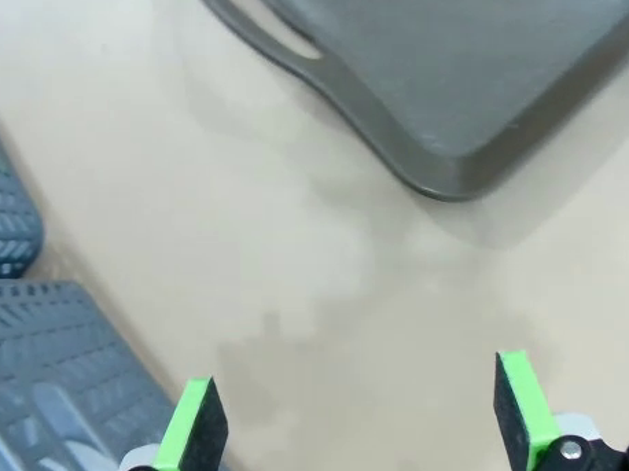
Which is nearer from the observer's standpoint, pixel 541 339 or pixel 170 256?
pixel 541 339

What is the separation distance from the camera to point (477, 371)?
235 millimetres

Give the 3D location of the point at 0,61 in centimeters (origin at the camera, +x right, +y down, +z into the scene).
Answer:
(-21.5, -12.0, 28.1)

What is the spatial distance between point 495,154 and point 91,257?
22.2 cm

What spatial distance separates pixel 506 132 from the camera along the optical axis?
22.7 cm

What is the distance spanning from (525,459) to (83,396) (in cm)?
18.0

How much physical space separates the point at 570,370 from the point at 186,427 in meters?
0.200

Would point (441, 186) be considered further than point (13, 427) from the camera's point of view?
Yes

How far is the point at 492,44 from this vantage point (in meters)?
0.229

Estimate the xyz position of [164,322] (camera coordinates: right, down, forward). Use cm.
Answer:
(-8.2, 4.7, 26.0)

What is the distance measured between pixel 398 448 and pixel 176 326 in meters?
0.135

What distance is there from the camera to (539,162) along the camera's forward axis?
0.754 ft

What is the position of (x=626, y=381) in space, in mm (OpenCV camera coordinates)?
(167, 77, 222)

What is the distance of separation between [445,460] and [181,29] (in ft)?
0.903

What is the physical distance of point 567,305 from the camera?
228 millimetres

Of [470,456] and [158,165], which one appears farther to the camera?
[158,165]

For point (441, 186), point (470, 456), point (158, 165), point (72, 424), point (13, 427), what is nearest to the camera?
point (13, 427)

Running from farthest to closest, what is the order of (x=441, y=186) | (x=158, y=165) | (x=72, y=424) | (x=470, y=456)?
(x=158, y=165) > (x=470, y=456) > (x=441, y=186) > (x=72, y=424)

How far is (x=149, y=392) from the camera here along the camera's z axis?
0.811 ft

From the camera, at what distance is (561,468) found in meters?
0.082

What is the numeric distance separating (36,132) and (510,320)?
294mm

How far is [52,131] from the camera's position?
272mm

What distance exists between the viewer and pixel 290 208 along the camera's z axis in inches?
9.81
